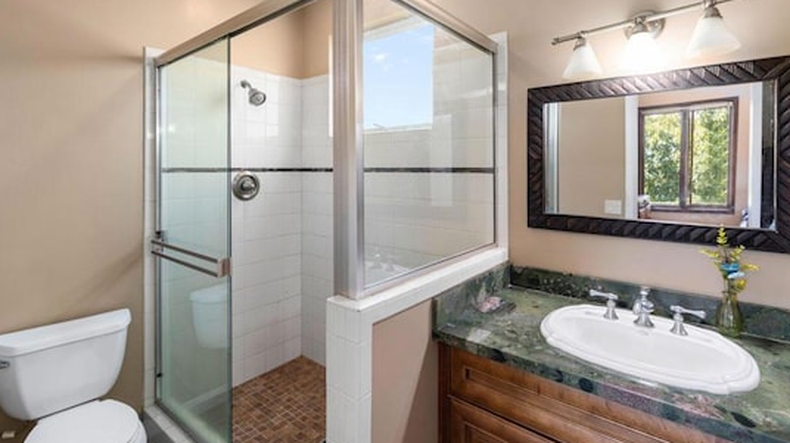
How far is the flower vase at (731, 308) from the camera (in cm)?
131.2
